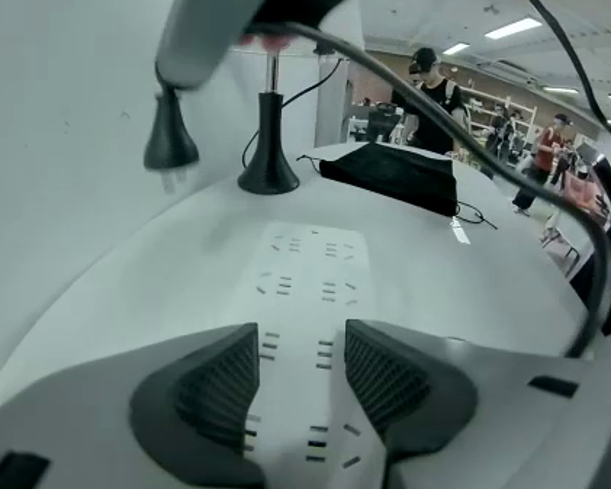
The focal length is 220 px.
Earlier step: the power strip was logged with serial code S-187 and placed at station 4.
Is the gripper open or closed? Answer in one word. Open
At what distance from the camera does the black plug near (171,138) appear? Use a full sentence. The depth at the black plug near (171,138) is 8cm.
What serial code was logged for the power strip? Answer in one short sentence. The power strip was logged with serial code S-187.
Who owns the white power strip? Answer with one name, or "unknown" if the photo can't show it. Unknown
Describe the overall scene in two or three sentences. A gripper with dark ridged fingers is over a white power strip on a white table, with black plugs and a black face mask nearby. A dark cable curves across the right side of the view. In the background is a brightly lit room with several people and cluttered furniture.
